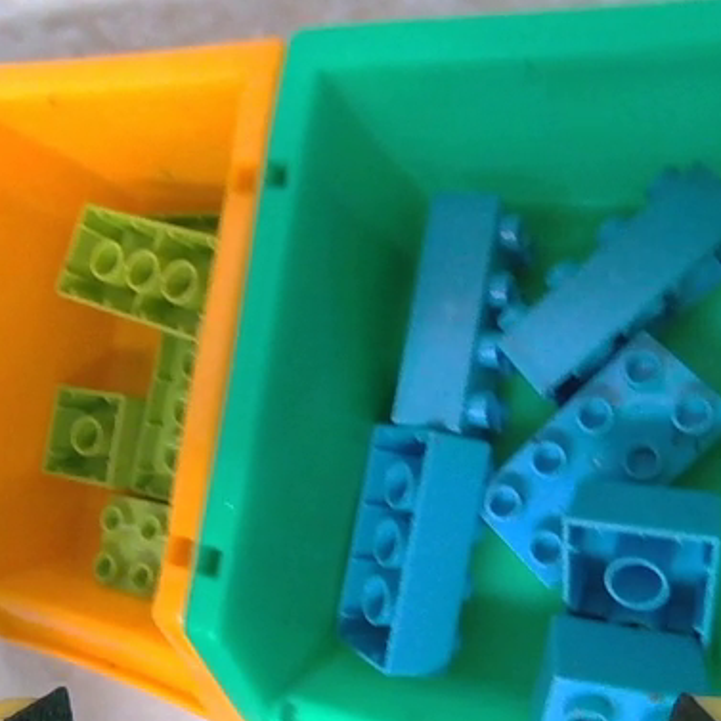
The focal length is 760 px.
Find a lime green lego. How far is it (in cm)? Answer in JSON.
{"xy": [132, 266], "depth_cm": 24.0}
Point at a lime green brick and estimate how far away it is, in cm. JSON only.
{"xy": [132, 521], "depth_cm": 25.2}
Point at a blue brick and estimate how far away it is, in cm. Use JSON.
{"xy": [425, 477], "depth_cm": 19.1}
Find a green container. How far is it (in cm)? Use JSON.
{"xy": [557, 113], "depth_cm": 17.0}
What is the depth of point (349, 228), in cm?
18.9
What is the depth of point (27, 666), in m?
0.299
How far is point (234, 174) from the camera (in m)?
0.178
